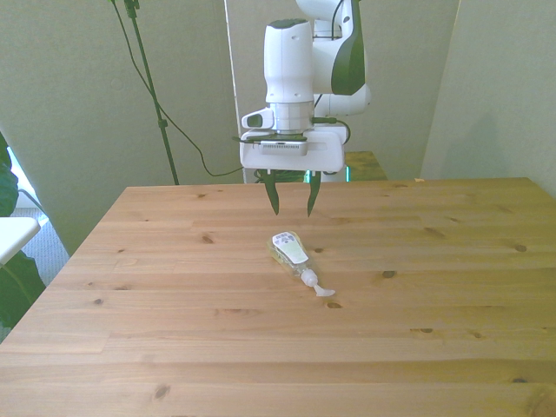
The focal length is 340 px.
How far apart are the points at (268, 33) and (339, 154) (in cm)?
23.2
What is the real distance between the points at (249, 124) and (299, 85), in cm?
11.3
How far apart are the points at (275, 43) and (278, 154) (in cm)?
18.8
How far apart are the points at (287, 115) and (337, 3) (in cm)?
29.0
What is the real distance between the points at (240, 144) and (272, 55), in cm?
17.2
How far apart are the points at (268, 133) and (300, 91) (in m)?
0.094
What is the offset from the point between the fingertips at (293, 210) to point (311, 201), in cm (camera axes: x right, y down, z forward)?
3.4, -1.7, -3.1
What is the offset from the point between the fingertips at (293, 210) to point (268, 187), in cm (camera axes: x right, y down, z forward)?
-5.0, -4.7, -1.8
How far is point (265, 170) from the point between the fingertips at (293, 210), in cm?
10.1
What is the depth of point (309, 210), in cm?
68.2
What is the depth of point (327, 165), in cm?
62.9
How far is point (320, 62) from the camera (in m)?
0.617
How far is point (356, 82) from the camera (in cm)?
62.8
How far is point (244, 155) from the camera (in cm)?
66.5
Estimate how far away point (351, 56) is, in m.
0.599
